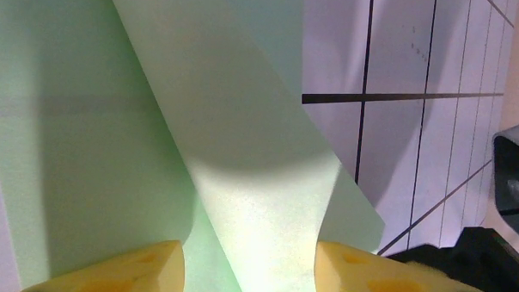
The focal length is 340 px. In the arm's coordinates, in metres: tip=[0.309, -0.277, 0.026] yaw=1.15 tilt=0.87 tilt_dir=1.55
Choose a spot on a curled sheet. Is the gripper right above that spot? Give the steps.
Curled sheet: at (265, 174)
Spot straight below the gripper: (236, 252)
Offset right in the image ≈ 0.004 m
Offset up in the image ≈ 0.024 m
Image right, in the arm's axes = (cos(yaw), sin(yaw)) = (cos(1.15), sin(1.15)) = (0.408, 0.913)
Image up, in the arm's axes = (-sin(yaw), cos(yaw)) = (-0.913, 0.408)
Move = offset right × image right + offset up × image up = 0.004 × (0.408, 0.913) + 0.024 × (-0.913, 0.408) = (-0.020, 0.013) m
New position = tip + move = (0.309, -0.277) + (-0.020, 0.013) = (0.289, -0.264) m
Length of the move = √((-0.020)² + 0.013²) = 0.024 m
Lined up (within 0.02 m)? 0.024 ≥ 0.02, so no
